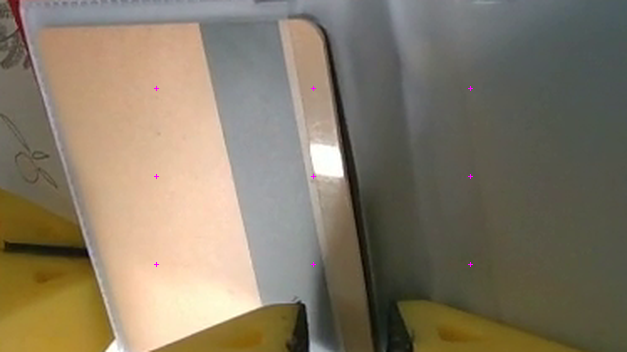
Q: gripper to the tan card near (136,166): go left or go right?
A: left
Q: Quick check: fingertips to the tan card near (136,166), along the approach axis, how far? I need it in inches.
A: 0.7
